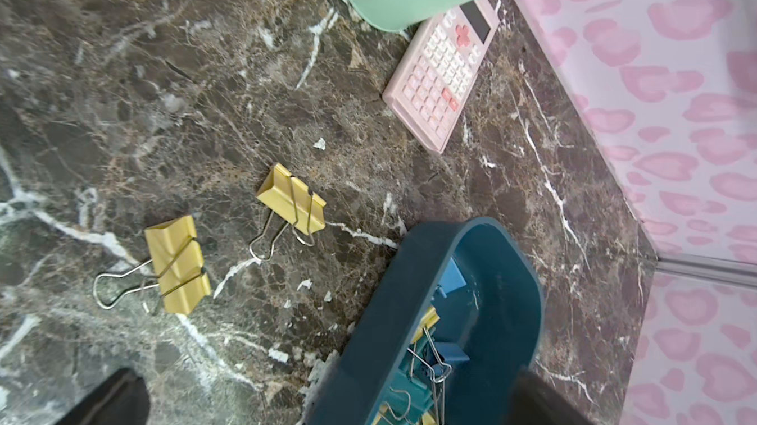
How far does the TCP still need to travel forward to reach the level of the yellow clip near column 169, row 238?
Still 11.4 centimetres.
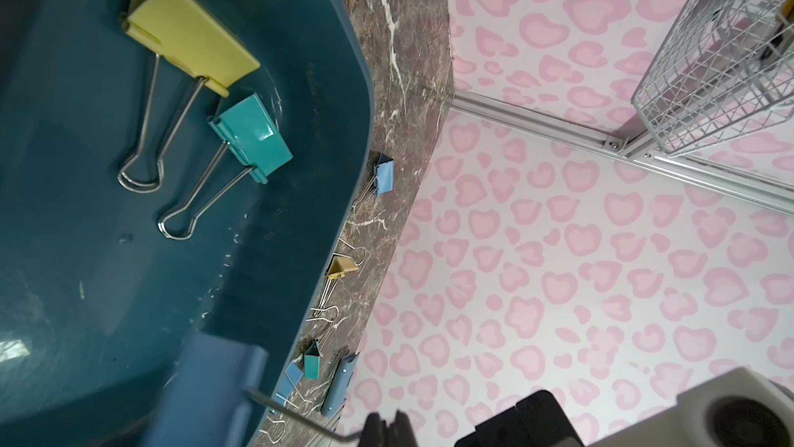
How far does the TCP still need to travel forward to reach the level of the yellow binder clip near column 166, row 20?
Still 8.3 centimetres.
